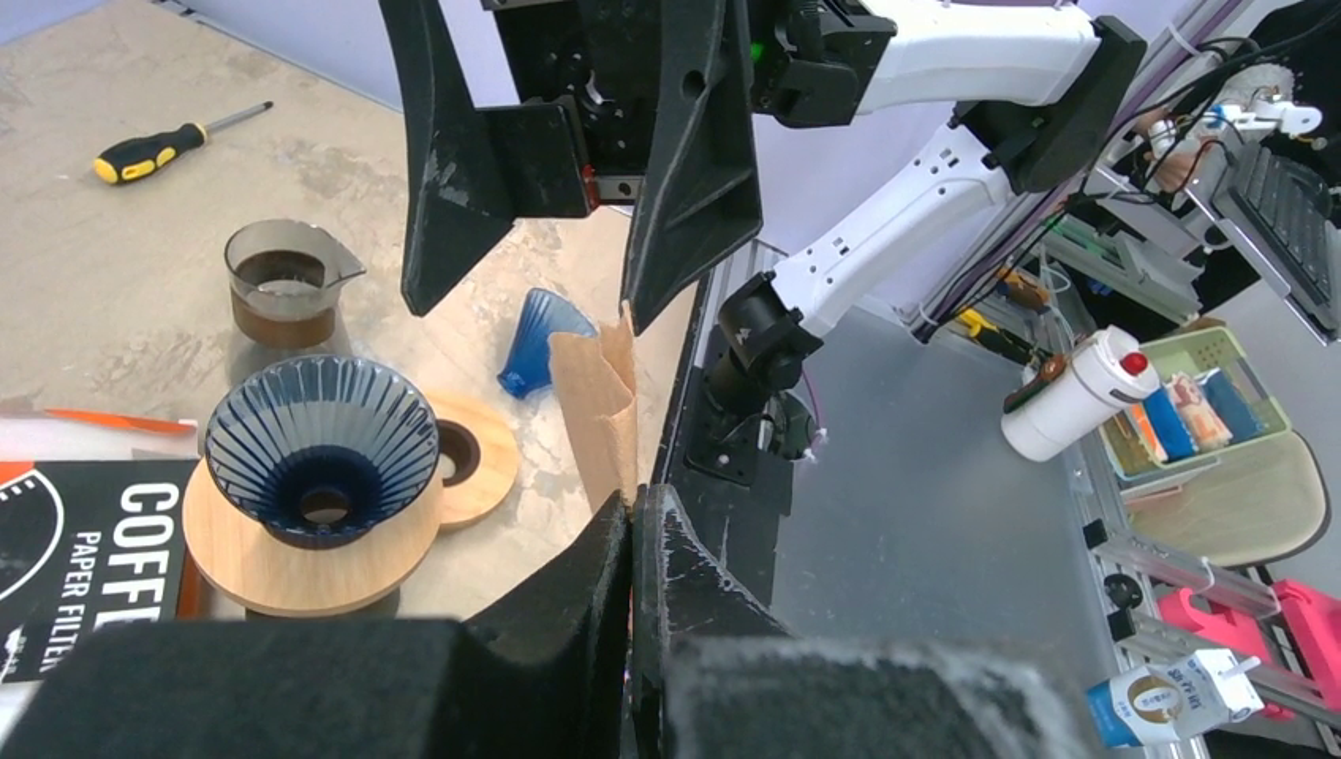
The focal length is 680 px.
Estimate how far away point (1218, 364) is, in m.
1.28
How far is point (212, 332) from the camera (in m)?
0.53
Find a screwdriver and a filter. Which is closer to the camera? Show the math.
Screwdriver: pixel (136, 157), depth ≈ 57.6 cm
Filter: pixel (323, 427), depth ≈ 34.0 cm
Compare the depths: 34.0 < 57.6
Closer: filter
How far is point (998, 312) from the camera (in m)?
1.04
